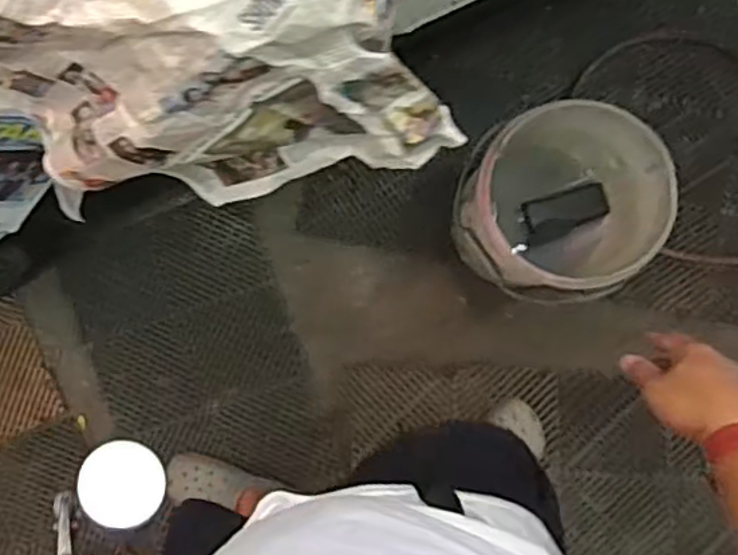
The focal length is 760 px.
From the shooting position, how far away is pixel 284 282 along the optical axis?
154.6 cm

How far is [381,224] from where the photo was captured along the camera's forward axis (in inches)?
60.71

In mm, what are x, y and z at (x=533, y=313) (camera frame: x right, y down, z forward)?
(297, 68, 1588)

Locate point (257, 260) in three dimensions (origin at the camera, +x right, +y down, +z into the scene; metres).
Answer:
(-0.235, -0.035, 1.529)

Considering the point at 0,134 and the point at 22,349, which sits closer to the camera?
the point at 0,134

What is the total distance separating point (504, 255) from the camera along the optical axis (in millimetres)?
1353

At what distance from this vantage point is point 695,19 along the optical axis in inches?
66.57

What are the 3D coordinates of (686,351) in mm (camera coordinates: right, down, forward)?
(258, 63, 728)

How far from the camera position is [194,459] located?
144.5 cm

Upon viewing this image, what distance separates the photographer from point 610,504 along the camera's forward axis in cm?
158.3

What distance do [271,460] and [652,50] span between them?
1.116 m

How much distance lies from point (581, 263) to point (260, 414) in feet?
2.242

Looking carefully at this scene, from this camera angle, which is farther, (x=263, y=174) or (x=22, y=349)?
(x=22, y=349)

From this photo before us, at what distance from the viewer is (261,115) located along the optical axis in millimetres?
677

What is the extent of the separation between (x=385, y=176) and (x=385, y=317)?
27.7cm

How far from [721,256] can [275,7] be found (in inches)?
53.08

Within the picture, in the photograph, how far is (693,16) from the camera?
168.8cm

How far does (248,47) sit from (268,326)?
1032 mm

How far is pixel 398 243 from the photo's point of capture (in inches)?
61.17

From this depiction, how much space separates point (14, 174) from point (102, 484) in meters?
0.415
